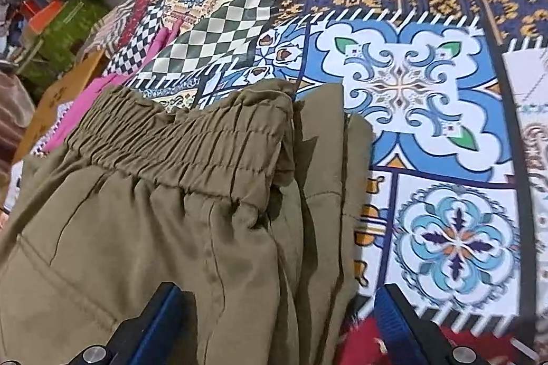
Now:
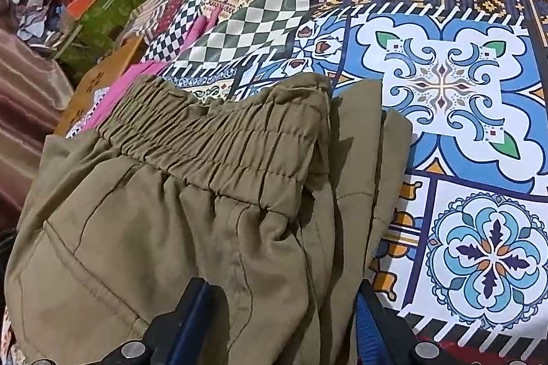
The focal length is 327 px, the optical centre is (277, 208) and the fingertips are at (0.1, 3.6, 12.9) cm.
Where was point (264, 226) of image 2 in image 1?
[236, 217]
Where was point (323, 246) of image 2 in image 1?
[293, 236]
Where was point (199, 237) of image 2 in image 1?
[171, 233]
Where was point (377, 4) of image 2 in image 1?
[336, 11]
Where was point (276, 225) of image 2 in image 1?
[248, 217]
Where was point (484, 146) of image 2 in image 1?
[442, 141]
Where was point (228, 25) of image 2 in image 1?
[191, 35]
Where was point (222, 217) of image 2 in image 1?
[193, 212]
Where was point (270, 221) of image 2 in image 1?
[241, 213]
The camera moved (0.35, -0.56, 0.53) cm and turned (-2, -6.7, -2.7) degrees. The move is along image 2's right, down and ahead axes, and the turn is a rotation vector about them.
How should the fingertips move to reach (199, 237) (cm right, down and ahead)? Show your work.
Same point in image 1: (171, 233)
Lens distortion: too large to triangulate
Depth ≈ 12.2 cm
Right of the camera = (x - centre x) · depth / focal length = (199 - 277) · 12.2 / 327 = -2.9 cm
Down from the camera = (y - centre y) · depth / focal length = (237 - 208) · 12.2 / 327 = 1.1 cm
From the fingertips = (right, down, depth) - fingertips = (-2.9, 1.1, 12.2) - (0.1, 3.6, 12.9) = (-3.0, -2.5, -0.7) cm
Would closing now pinch that exact spot? no
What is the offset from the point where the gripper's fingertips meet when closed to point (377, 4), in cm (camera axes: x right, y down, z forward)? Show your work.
Same point in image 1: (336, 11)
Lens distortion: too large to triangulate
Depth ≈ 20.3 cm
Right of the camera ≈ 7.6 cm
Down from the camera ≈ -15.4 cm
From the fingertips = (right, down, depth) - fingertips = (7.6, -15.4, 20.3) - (0.1, 3.6, 12.9) = (7.5, -19.0, 7.4) cm
Would closing now pinch that exact spot? no
